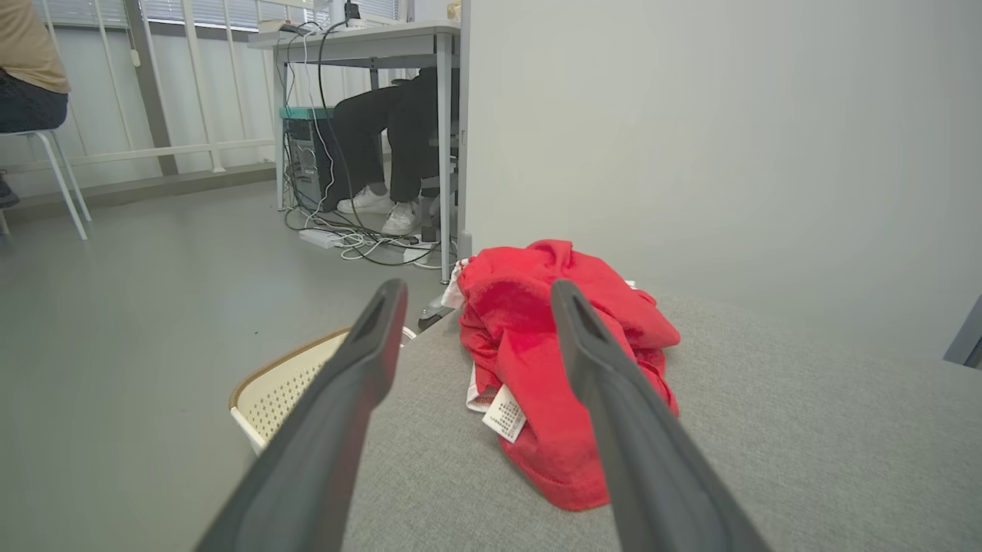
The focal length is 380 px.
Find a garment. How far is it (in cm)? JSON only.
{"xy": [397, 108], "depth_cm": 149.3}
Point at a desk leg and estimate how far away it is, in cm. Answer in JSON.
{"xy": [445, 56], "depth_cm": 103.3}
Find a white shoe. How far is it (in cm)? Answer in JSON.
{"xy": [373, 204], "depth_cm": 186.5}
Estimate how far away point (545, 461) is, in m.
0.22
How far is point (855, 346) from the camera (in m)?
0.38
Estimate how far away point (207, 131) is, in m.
2.21
